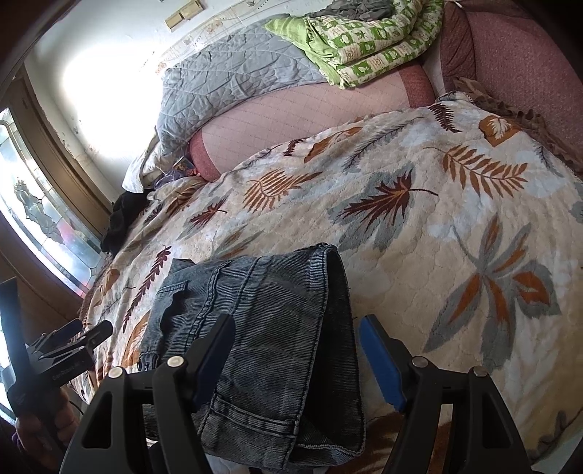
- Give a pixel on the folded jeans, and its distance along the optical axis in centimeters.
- [277, 327], 15.6 centimetres
